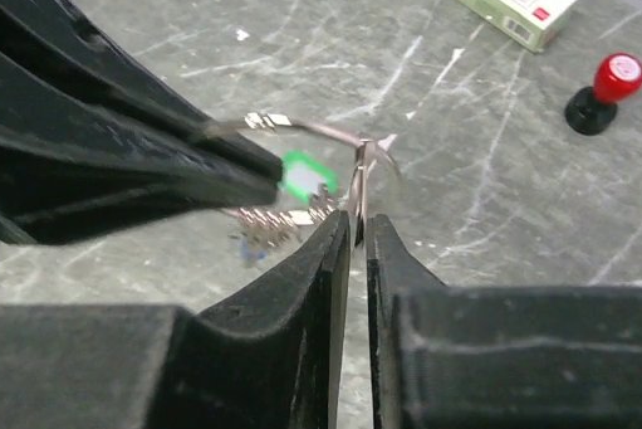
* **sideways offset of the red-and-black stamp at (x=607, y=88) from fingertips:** Right: 18.5 centimetres.
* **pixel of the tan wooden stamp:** Can't see any tan wooden stamp.
